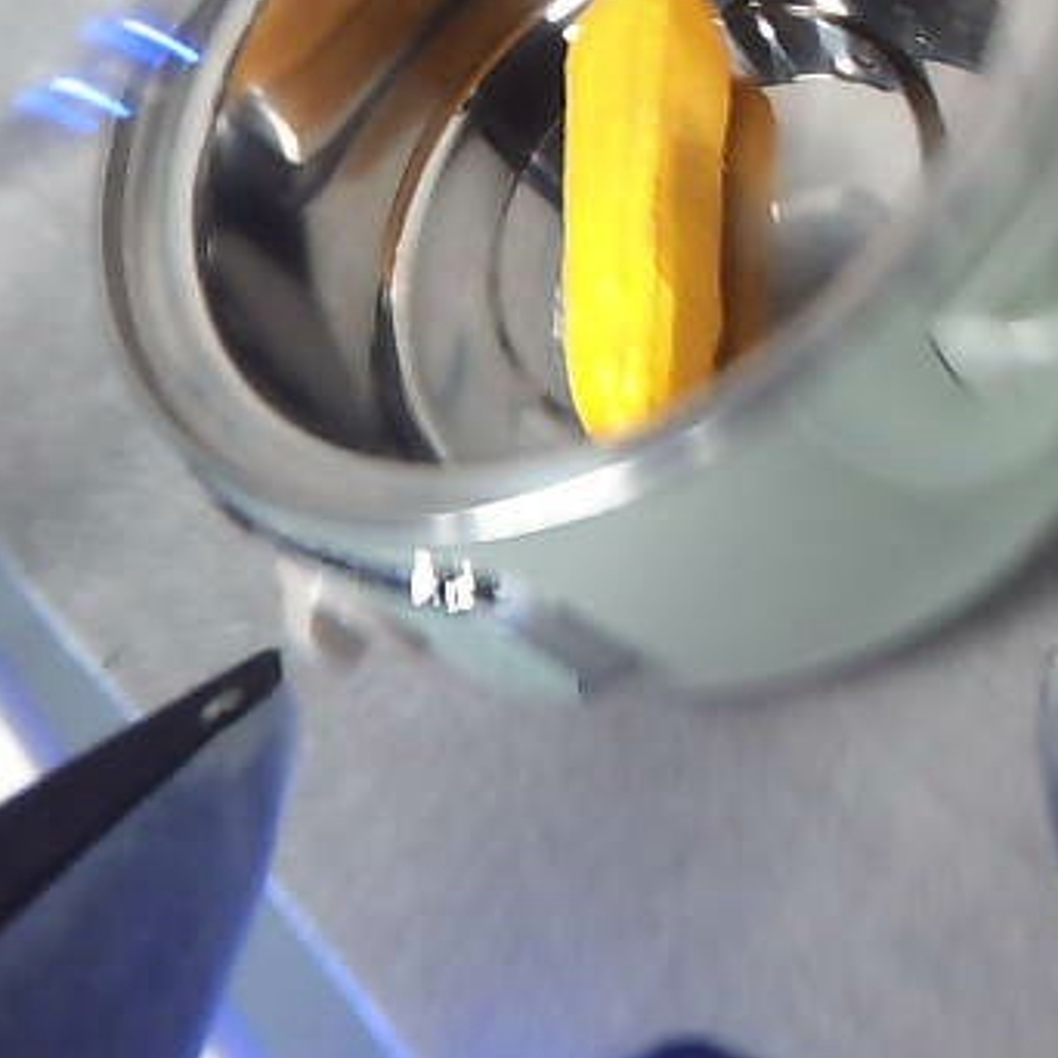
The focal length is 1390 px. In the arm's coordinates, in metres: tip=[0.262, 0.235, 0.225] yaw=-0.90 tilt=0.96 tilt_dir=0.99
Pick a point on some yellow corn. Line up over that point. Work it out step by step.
Yellow corn: at (648, 202)
Spot straight below the gripper: (1046, 989)
Offset right in the picture ≈ -0.056 m
Offset up in the picture ≈ 0.162 m
Picture right, in the arm's axes = (cos(yaw), sin(yaw)) = (cos(-0.90), sin(-0.90)) = (0.622, -0.783)
Picture up, in the arm's axes = (-sin(yaw), cos(yaw)) = (0.783, 0.622)
Move = offset right × picture right + offset up × picture up = -0.056 × (0.622, -0.783) + 0.162 × (0.783, 0.622) = (0.092, 0.145) m
Goal = tip + move = (0.262, 0.235) + (0.092, 0.145) = (0.354, 0.380) m
Distance to move = √(0.092² + 0.145²) = 0.172 m
Lined up already (within 0.02 m)? 0.172 ≥ 0.02, so no
